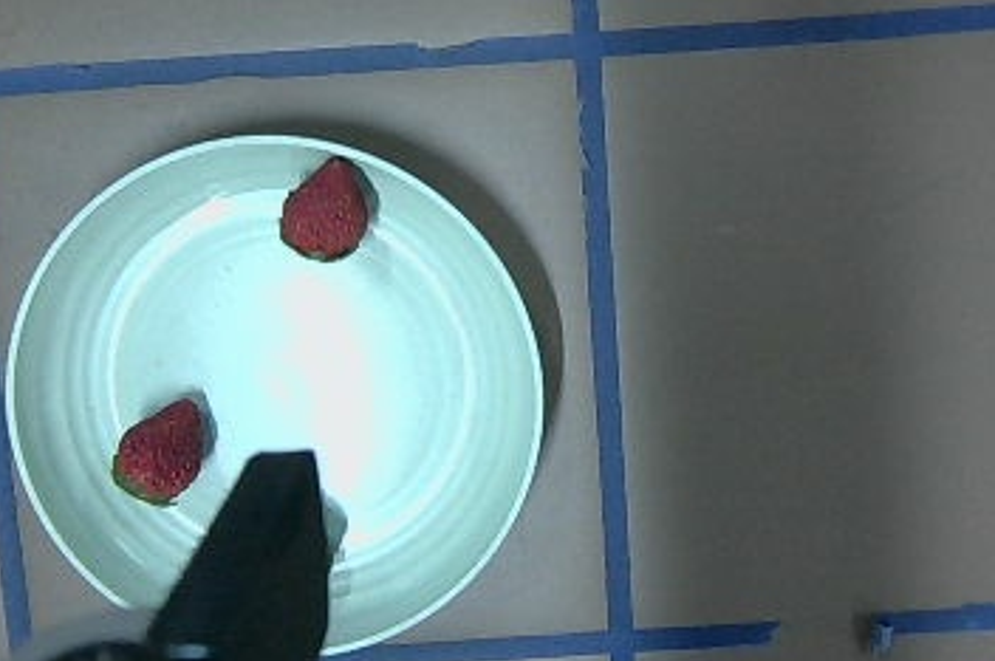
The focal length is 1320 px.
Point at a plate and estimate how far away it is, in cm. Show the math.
Pixel: (414, 343)
Opposite edges: (14, 322), (539, 448)
Span in the image = √((539 - 14)² + (448 - 322)²) = 540 px
True span ≈ 19.7 cm
Distance = focal length · true span / span in the image = 1320 · 19.7 / 540 = 48.2 cm
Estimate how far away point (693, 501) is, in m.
0.52
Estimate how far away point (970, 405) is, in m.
0.52
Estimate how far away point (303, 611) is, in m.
0.14
